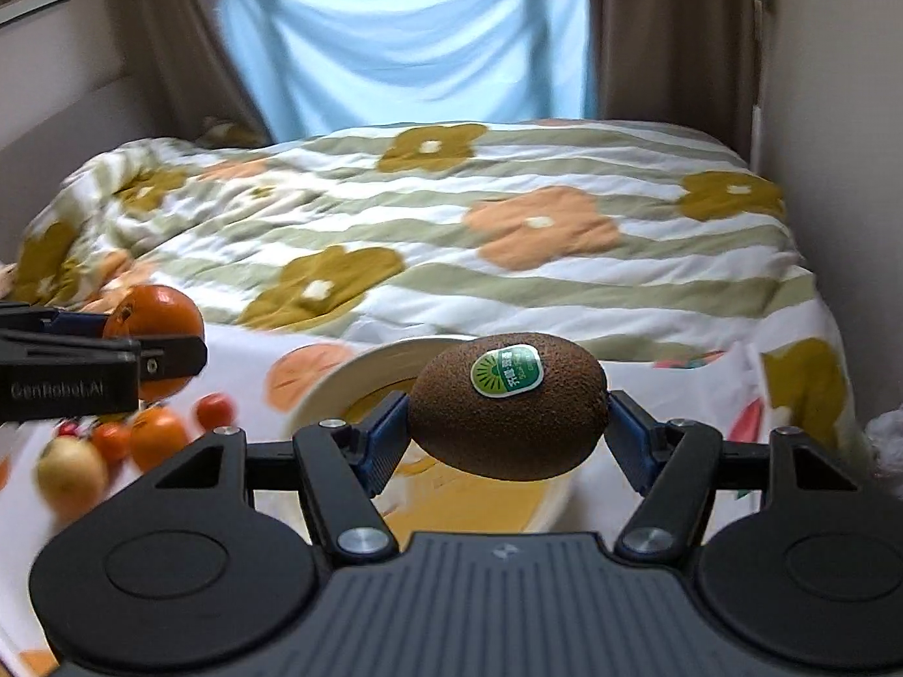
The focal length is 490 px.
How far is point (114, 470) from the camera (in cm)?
30.2
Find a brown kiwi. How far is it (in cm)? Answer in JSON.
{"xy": [531, 435], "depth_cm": 11.7}
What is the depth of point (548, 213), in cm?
91.1
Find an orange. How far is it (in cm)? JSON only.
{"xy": [159, 432], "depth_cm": 29.1}
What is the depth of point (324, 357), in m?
0.41
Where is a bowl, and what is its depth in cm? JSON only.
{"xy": [426, 494], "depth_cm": 29.1}
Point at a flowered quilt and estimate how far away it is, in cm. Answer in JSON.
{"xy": [636, 241], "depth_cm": 82.7}
